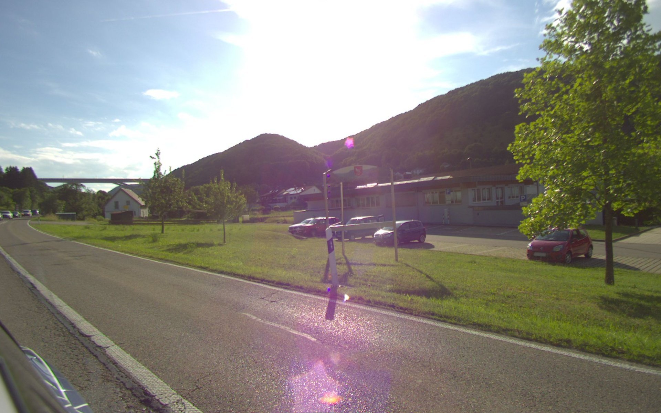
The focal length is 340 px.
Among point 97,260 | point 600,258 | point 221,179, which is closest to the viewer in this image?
point 97,260

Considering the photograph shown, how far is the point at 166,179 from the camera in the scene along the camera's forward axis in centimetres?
2907

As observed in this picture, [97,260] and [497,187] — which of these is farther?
[497,187]

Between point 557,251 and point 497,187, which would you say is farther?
point 497,187

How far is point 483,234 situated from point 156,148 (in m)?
28.9

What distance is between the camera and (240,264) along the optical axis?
11095 mm

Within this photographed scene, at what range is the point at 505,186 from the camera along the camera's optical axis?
130 ft

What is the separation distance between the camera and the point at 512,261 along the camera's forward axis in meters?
15.5

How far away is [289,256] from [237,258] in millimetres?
1928

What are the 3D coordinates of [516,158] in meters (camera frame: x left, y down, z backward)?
(-5.69, -1.36, -10.24)

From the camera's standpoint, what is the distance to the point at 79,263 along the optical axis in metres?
10.1

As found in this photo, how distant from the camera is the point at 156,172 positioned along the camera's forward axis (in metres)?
29.0

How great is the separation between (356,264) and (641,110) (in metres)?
8.31

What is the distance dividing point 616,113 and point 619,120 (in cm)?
198

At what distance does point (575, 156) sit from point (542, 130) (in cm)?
141

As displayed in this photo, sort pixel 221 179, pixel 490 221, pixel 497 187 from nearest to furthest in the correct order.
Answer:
pixel 221 179 < pixel 490 221 < pixel 497 187

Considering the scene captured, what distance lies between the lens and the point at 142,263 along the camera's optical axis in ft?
32.4

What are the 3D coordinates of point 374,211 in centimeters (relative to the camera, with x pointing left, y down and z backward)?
(-664, 84, -4643)

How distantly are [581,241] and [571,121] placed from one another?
1034 cm

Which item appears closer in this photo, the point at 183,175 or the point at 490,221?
the point at 183,175

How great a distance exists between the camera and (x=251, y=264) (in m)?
11.3

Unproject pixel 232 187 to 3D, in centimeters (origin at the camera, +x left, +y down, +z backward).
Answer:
(603, -115, -2240)

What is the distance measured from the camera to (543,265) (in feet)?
46.8
